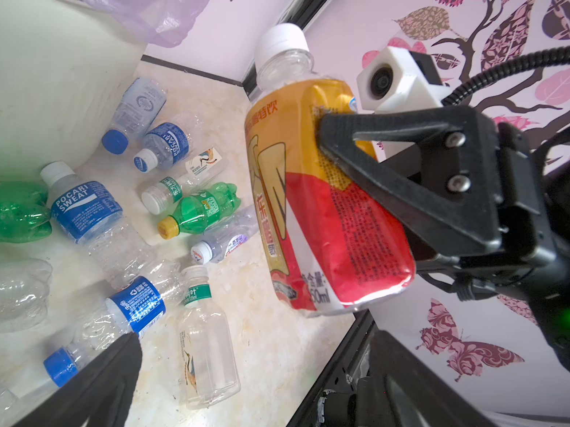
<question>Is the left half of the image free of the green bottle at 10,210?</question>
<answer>no</answer>
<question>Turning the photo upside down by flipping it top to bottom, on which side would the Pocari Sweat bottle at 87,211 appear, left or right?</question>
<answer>left</answer>
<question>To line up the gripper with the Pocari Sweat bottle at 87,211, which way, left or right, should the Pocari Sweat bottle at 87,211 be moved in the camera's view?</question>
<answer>right</answer>
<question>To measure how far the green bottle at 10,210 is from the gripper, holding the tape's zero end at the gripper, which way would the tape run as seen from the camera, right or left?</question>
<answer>left</answer>
